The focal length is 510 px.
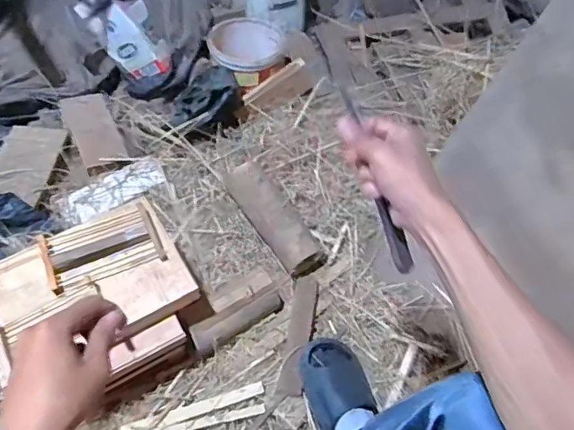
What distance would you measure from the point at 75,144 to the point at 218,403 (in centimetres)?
63.8

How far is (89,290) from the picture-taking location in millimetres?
748

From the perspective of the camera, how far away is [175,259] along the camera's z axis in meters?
0.784

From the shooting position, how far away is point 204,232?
3.352ft

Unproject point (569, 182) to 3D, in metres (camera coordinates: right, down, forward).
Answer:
(0.443, -0.051, 0.801)

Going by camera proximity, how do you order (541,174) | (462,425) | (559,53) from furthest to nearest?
(541,174) > (559,53) > (462,425)

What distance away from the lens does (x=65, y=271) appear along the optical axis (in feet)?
2.493

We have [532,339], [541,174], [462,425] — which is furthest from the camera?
[541,174]

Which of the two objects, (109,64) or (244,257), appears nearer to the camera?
(244,257)

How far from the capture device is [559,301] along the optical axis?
849 mm

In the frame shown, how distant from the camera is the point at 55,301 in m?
0.735

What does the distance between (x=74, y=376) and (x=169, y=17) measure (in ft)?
3.449

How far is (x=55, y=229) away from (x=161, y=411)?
0.416 metres

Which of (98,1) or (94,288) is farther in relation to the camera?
(98,1)

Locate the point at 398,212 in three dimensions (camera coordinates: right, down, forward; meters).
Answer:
(0.102, -0.002, 0.469)

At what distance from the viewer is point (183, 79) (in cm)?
123.1

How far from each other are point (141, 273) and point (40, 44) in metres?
0.708

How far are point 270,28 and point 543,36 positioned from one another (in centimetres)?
67.7

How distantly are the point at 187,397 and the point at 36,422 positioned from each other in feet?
1.772

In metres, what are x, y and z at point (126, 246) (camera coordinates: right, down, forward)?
(-0.249, 0.049, 0.790)

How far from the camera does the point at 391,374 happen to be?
0.878 meters

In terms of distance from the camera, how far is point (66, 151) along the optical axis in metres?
1.094

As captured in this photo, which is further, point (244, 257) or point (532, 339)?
point (244, 257)
